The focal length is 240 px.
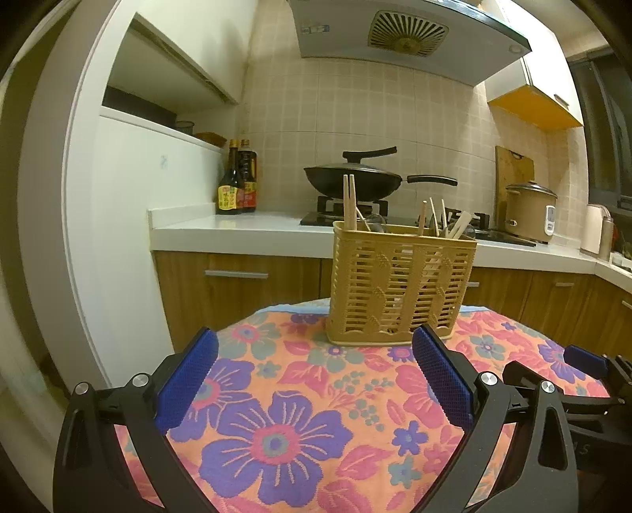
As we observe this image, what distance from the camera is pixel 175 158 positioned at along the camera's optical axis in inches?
21.21

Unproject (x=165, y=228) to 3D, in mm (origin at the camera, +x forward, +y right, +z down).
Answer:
(467, -337, -75)

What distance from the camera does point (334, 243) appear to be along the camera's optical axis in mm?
289

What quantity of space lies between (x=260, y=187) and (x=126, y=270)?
28.77 inches

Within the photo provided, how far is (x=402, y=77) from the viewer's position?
853 mm

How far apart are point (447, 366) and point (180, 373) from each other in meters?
0.10

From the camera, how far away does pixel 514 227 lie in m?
0.78

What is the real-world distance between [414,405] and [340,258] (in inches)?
6.98

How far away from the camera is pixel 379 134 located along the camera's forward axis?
0.94 metres

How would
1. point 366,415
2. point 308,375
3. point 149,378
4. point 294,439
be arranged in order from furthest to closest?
point 308,375 → point 366,415 → point 294,439 → point 149,378

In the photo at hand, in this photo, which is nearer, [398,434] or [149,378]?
[149,378]

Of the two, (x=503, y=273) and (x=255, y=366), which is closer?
(x=255, y=366)

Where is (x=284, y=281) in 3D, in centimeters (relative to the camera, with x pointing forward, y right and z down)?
(49.5, -6.5, 4.1)

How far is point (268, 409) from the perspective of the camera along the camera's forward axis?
18.9 cm

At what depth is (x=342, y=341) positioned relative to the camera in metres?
0.30

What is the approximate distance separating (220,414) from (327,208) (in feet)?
2.29

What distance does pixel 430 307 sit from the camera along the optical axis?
28.5 cm
